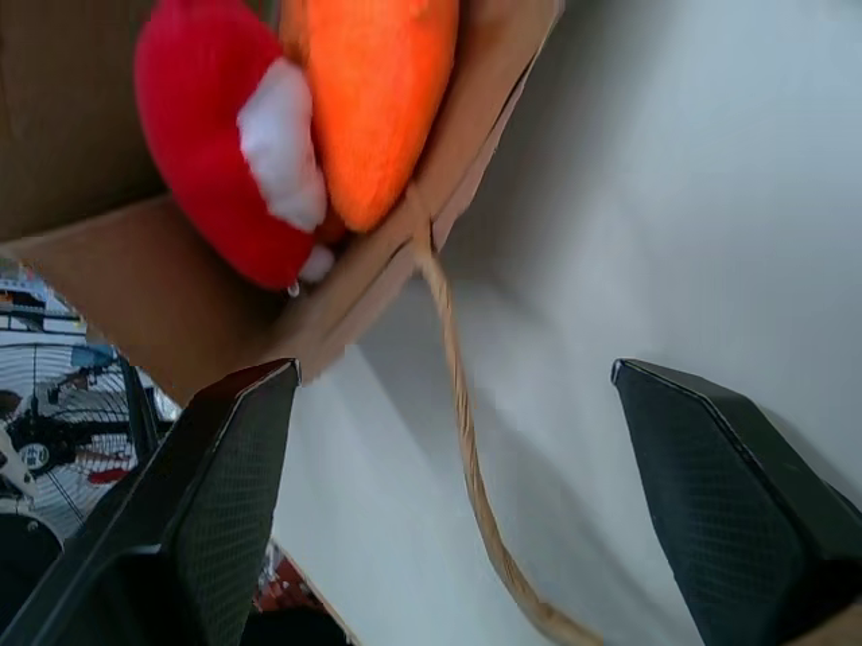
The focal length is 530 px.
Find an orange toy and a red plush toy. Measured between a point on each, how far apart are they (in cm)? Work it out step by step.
Orange toy: at (379, 54), depth ≈ 12.1 cm
Red plush toy: at (222, 101), depth ≈ 13.2 cm
Difference in the image plane ≈ 4.1 cm
Depth difference = 13.2 - 12.1 = 1.1 cm
Straight-line distance = √(difference in the image plane² + depth difference²) = √(4.1² + 1.1²) = 4.2 cm
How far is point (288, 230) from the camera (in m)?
0.15
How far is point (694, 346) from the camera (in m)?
0.10
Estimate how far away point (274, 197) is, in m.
0.14
